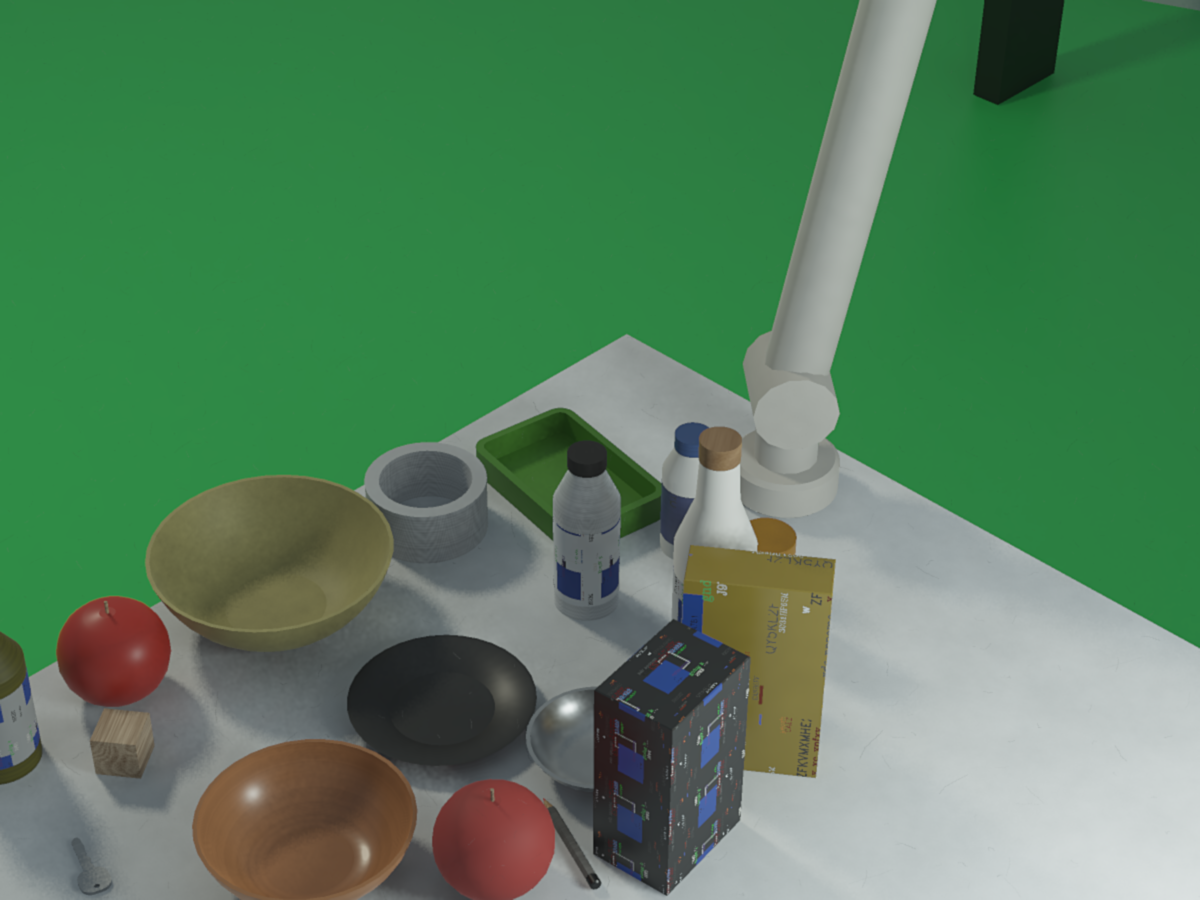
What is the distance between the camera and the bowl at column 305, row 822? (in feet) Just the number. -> 5.2
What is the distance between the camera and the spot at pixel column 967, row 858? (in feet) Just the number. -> 5.1
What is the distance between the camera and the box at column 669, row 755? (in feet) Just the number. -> 4.8
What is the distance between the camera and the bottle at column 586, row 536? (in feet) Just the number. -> 5.6
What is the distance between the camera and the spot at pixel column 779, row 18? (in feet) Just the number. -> 14.7
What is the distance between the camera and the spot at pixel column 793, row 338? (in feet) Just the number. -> 5.8
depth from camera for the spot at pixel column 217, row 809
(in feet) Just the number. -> 5.1
